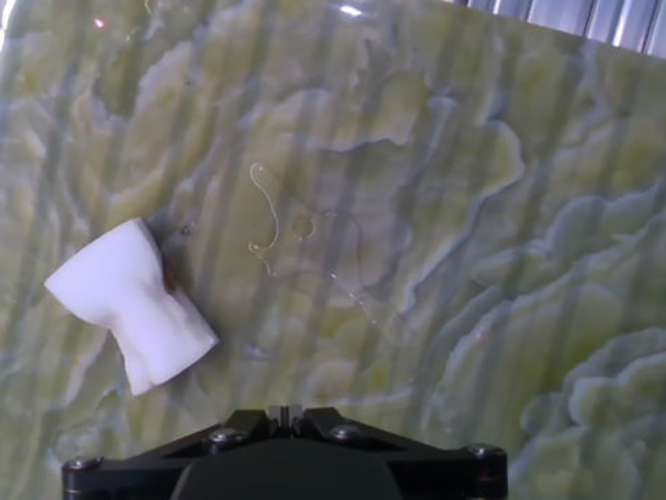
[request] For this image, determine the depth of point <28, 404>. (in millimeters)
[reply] 426
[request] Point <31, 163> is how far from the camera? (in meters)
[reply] 0.412
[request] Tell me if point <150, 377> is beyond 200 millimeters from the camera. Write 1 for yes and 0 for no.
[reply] 1
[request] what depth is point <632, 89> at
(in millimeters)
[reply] 416
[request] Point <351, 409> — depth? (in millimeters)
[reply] 431
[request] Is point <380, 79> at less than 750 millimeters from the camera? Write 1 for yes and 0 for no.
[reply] 1
